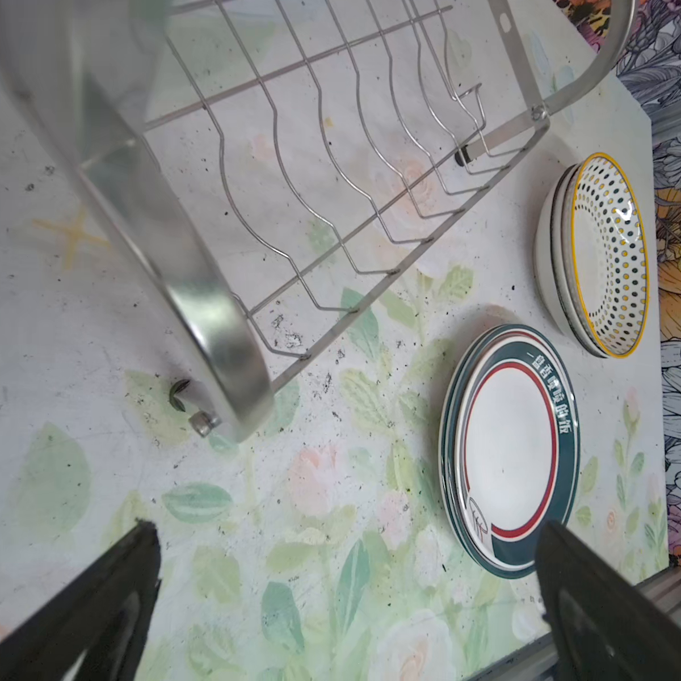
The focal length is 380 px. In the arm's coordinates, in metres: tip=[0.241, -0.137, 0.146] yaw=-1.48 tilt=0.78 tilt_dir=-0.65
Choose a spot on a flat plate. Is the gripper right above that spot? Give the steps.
Flat plate: pixel (509, 449)
Spot straight below the gripper: (210, 445)
Offset right in the image ≈ 0.260 m
Offset up in the image ≈ -0.032 m
Image right, in the arm's axes = (cos(yaw), sin(yaw)) = (cos(-1.48), sin(-1.48)) = (0.091, -0.996)
Image up, in the arm's axes = (-sin(yaw), cos(yaw)) = (0.996, 0.091)
Move = offset right · image right + offset up · image up = 0.260 · (0.091, -0.996) + (-0.032) · (0.996, 0.091) = (-0.008, -0.262) m
Target = tip + move = (0.241, -0.137) + (-0.008, -0.262) = (0.233, -0.399) m
Distance to move = √((-0.008)² + (-0.262)²) = 0.262 m
Lined up (within 0.02 m)? 0.262 ≥ 0.02, so no
